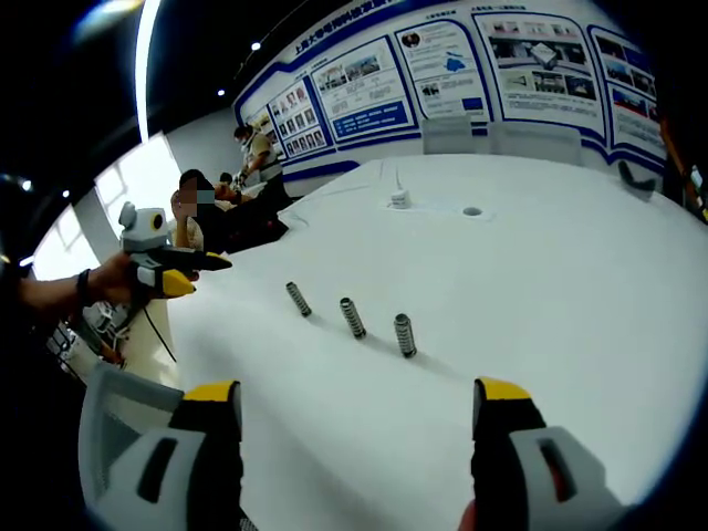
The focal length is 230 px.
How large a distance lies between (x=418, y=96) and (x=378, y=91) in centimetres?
44.2

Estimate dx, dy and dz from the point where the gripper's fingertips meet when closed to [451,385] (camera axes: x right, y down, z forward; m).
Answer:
(0.085, 0.044, 0.064)

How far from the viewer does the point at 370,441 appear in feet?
0.552

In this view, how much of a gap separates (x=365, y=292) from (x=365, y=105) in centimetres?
248.5

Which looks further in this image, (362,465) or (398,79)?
(398,79)

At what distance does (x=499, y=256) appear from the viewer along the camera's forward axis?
11.96 inches

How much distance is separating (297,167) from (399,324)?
12.390ft

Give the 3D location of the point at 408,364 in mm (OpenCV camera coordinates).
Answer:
(52, 93, 223)

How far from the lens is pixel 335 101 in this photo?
2165 millimetres

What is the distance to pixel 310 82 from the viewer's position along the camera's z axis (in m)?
2.119

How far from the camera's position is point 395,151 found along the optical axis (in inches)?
87.83

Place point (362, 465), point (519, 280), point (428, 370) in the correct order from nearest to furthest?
1. point (362, 465)
2. point (428, 370)
3. point (519, 280)

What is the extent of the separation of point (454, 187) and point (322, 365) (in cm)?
54.7

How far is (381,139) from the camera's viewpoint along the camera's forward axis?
87.93 inches

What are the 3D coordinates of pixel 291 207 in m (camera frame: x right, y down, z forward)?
(-0.257, -0.257, 0.847)

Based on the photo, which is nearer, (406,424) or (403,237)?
(406,424)

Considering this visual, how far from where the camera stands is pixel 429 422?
0.168 m

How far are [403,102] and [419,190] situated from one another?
1866 mm

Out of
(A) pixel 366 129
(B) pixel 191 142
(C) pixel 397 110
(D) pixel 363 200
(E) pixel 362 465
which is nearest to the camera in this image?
(E) pixel 362 465

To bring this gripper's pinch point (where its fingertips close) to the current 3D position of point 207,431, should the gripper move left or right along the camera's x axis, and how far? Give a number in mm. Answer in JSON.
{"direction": "left", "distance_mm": 62}

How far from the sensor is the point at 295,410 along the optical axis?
0.212 m

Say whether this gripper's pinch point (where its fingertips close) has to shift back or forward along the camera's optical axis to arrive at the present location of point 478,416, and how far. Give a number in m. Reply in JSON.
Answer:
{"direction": "back", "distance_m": 0.047}

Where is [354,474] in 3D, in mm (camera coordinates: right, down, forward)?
(-3, 172, 145)

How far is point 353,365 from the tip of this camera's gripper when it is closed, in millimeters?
124

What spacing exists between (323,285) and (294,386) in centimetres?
17.8

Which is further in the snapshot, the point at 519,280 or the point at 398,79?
the point at 398,79

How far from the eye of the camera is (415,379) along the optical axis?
20.7cm
